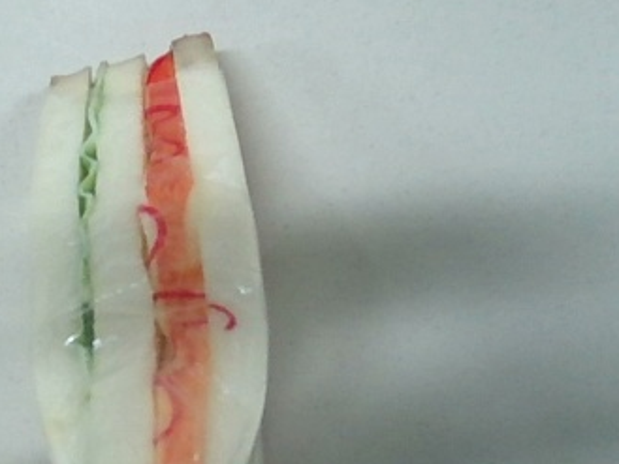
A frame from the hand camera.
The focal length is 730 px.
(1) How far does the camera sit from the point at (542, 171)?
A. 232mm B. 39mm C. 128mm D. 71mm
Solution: A. 232mm
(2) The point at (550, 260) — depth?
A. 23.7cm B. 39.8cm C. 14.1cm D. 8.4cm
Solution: A. 23.7cm
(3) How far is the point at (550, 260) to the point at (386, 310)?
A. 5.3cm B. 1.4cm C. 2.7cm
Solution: A. 5.3cm
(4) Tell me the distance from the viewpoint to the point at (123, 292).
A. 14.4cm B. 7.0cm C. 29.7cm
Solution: A. 14.4cm
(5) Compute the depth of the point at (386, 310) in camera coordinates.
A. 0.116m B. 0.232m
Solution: B. 0.232m
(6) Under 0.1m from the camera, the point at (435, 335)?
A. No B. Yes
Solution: A. No
